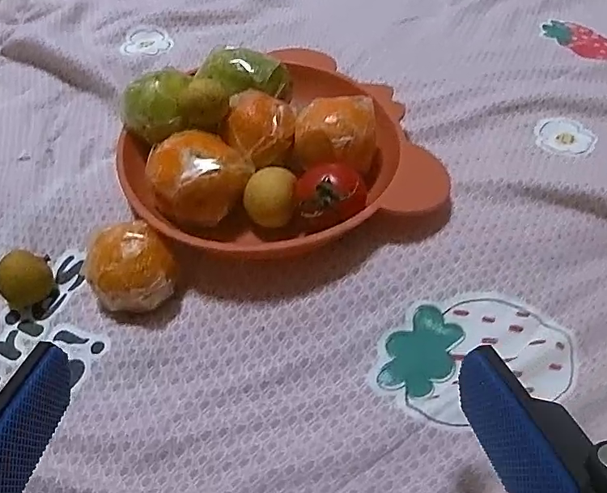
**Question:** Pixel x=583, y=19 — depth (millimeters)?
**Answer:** roughly 337 millimeters

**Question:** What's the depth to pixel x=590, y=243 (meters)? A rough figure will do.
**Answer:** roughly 0.20 meters

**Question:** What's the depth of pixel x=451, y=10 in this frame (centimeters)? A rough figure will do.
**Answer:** roughly 33 centimeters

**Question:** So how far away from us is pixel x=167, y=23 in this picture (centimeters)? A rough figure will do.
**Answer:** roughly 31 centimeters

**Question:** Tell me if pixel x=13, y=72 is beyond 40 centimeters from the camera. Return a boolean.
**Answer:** false

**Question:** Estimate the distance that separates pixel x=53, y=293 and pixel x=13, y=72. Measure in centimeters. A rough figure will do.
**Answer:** roughly 21 centimeters

